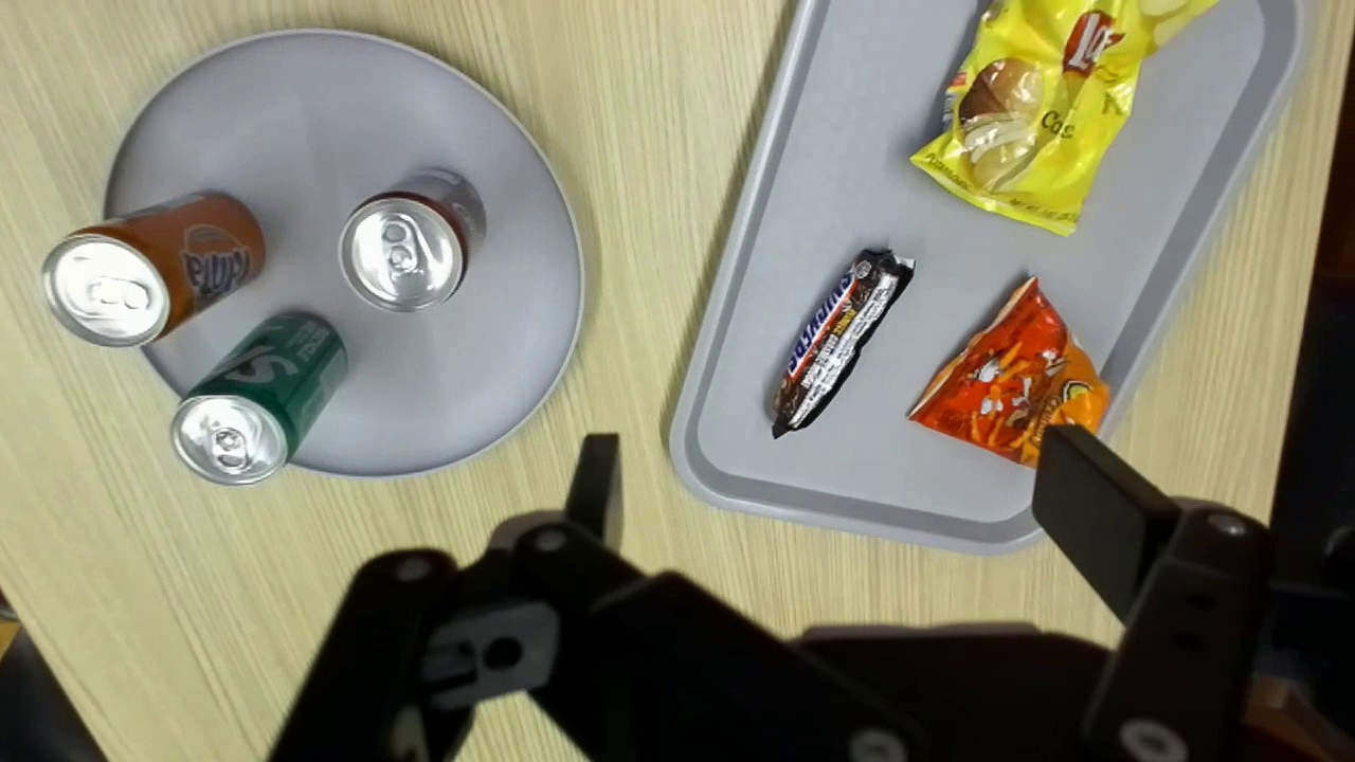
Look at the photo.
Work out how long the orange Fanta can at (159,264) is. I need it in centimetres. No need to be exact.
11 cm
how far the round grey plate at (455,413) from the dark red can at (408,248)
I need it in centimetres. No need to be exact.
17 cm
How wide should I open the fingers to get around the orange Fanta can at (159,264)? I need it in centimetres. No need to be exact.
6 cm
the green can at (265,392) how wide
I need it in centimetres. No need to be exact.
6 cm
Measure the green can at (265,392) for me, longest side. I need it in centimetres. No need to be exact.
11 cm
